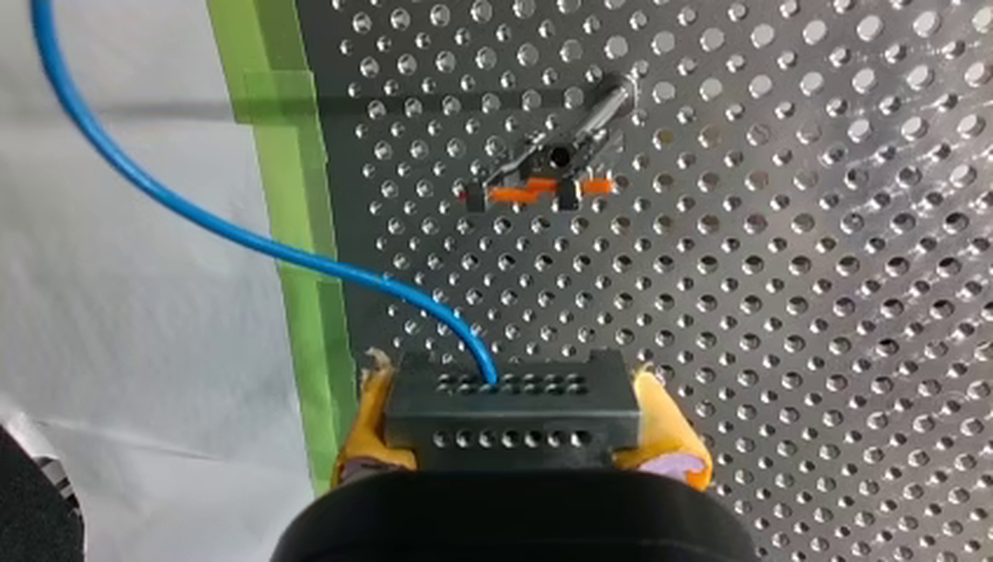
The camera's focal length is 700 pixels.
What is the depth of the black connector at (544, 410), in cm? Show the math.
Real size ≈ 4.0 cm
Endpoints: (387, 413), (637, 409)
Size in pixels = √((637 - 387)² + (413 - 409)²) = 250 px
Depth = focal length · real size / size in pixels = 700 · 4.0 / 250 = 11.2 cm
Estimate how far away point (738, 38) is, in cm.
29.4
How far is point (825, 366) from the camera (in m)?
0.341
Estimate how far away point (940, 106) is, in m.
0.285
